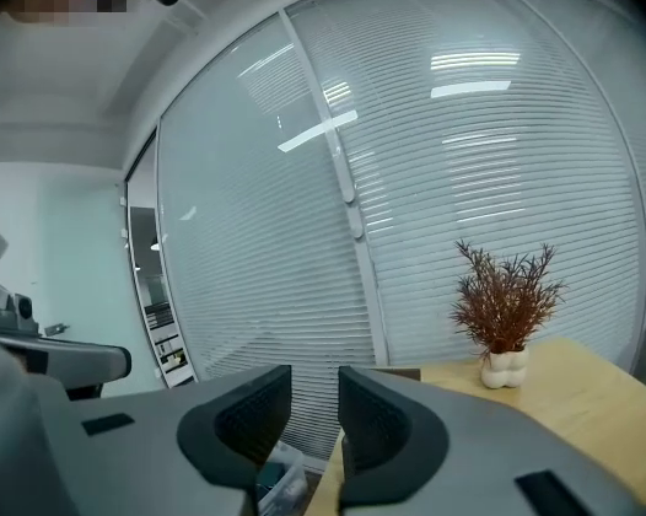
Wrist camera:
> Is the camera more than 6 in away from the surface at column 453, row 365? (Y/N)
Y.
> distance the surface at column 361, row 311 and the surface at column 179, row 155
distance from the surface at column 361, row 311 to the surface at column 179, row 155 is roughly 46.7 in
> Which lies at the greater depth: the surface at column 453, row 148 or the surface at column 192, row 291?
Checking the surface at column 453, row 148 against the surface at column 192, row 291, the farther from the camera turns out to be the surface at column 192, row 291.
